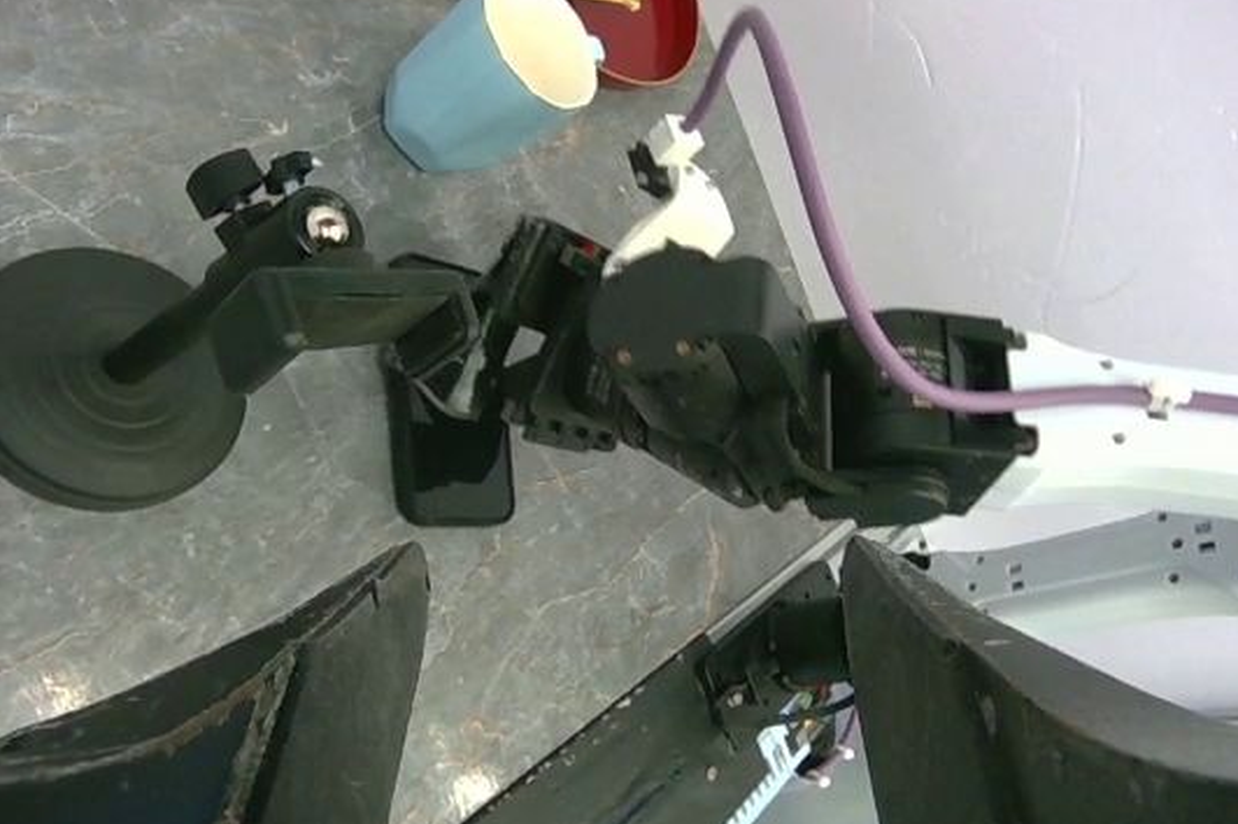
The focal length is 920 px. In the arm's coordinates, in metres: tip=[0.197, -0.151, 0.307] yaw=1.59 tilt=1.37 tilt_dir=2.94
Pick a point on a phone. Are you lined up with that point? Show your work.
Phone: pixel (452, 464)
Going straight down, the gripper lands at: (61, 698)
Error right in the picture ~ 0.160 m
Error up in the picture ~ 0.135 m
Picture right, in the arm's axes = (cos(yaw), sin(yaw)) = (cos(1.59), sin(1.59)) = (-0.019, 1.000)
Picture up, in the arm's axes = (-sin(yaw), cos(yaw)) = (-1.000, -0.019)
Move = error right * picture right + error up * picture up = 0.160 * (-0.019, 1.000) + 0.135 * (-1.000, -0.019) = (-0.138, 0.157) m
Goal = tip + move = (0.197, -0.151) + (-0.138, 0.157) = (0.059, 0.006) m
Distance to move = sqrt((-0.138)**2 + 0.157**2) = 0.209 m
Lined up (within 0.02 m)? 0.209 >= 0.02, so no
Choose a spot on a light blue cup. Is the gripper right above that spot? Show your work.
Light blue cup: pixel (503, 68)
Going straight down, the gripper lands at: (61, 698)
Error right in the picture ~ 0.105 m
Error up in the picture ~ 0.308 m
Picture right, in the arm's axes = (cos(yaw), sin(yaw)) = (cos(1.59), sin(1.59)) = (-0.019, 1.000)
Picture up, in the arm's axes = (-sin(yaw), cos(yaw)) = (-1.000, -0.019)
Move = error right * picture right + error up * picture up = 0.105 * (-0.019, 1.000) + 0.308 * (-1.000, -0.019) = (-0.310, 0.099) m
Goal = tip + move = (0.197, -0.151) + (-0.310, 0.099) = (-0.113, -0.052) m
Distance to move = sqrt((-0.310)**2 + 0.099**2) = 0.325 m
Lined up (within 0.02 m)? 0.325 >= 0.02, so no
